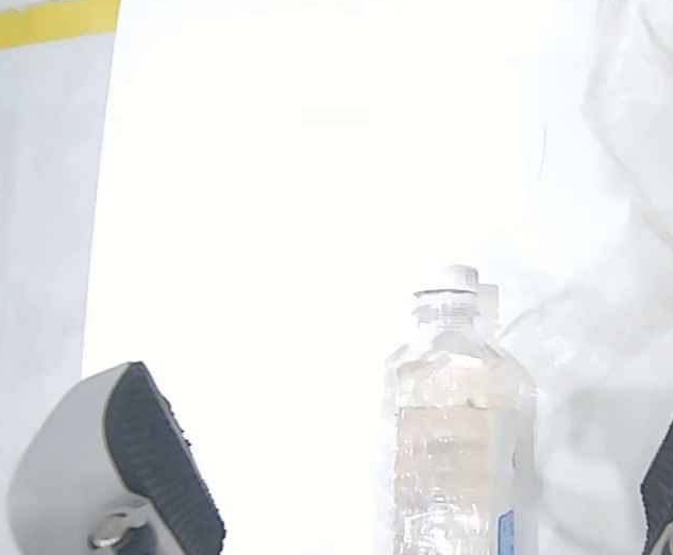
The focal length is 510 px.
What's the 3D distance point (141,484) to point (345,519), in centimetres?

19.9 centimetres.

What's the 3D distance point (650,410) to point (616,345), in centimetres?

3.5 centimetres.

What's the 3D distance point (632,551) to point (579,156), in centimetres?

19.1 centimetres.

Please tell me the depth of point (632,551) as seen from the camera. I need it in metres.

0.200 metres.

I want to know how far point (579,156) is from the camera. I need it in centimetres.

24.5 centimetres.

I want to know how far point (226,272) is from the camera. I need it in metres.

0.319 metres.

